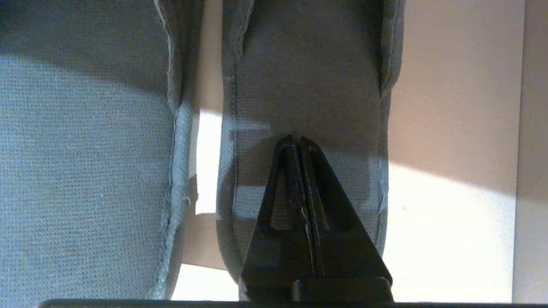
the slippers near (299, 77)–the surface at (235, 124) distance:
0.041 metres
the surface at (58, 40) vs the surface at (375, 202) closest:
the surface at (58, 40)
range to the slippers near (299, 77):
0.141 metres
est. distance the surface at (361, 127) to the surface at (58, 40):
0.144 metres
distance from camera to the surface at (373, 104):
0.151 metres
3D distance between the surface at (153, 208) and the surface at (373, 104):
0.123 metres
farther object (the surface at (361, 127) | the surface at (153, 208)):
the surface at (361, 127)
the surface at (235, 124) observed depth:
0.136 metres
